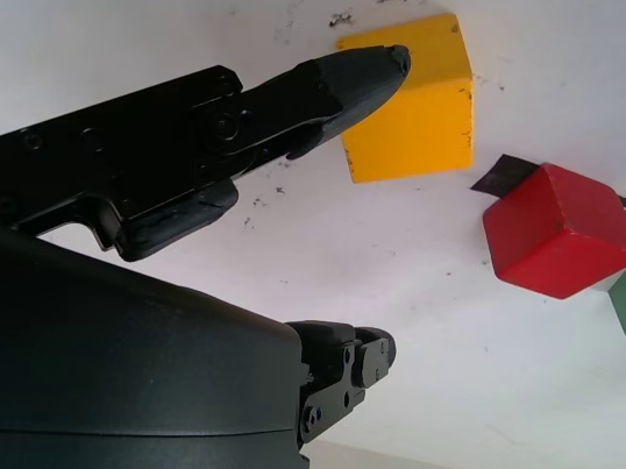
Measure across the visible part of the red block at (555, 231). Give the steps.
Physical size ≈ 6.5 cm
Edge pixels: (528, 177), (584, 289)
Size in pixels = √((584 - 528)² + (289 - 177)²) = 125 px
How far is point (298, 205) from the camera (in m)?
0.288
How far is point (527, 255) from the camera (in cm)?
22.5
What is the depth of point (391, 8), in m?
0.187
